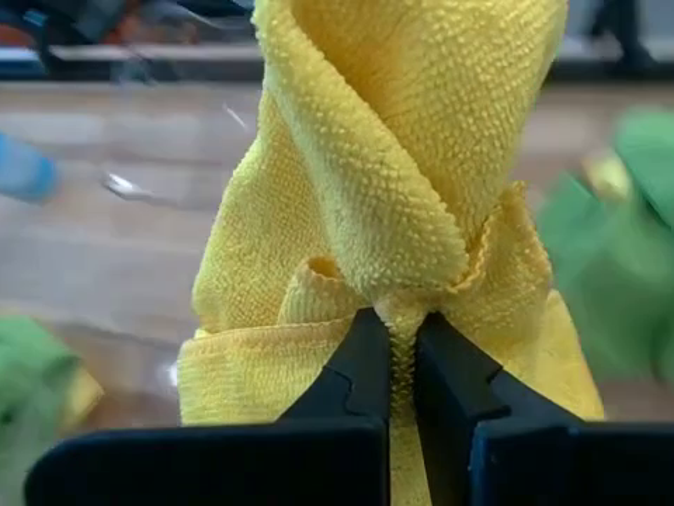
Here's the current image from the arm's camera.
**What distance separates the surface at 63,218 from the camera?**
About 19.9 inches.

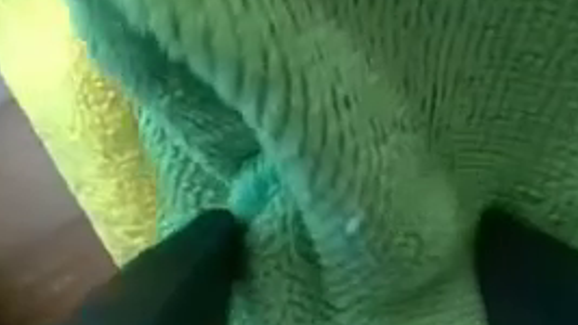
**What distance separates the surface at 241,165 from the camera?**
About 3.9 inches.

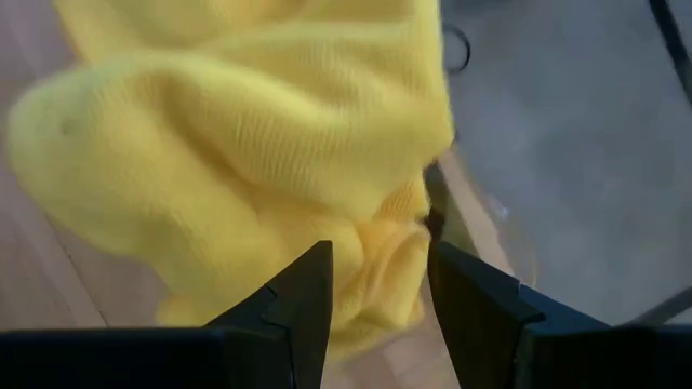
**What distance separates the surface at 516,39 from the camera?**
About 43.4 inches.

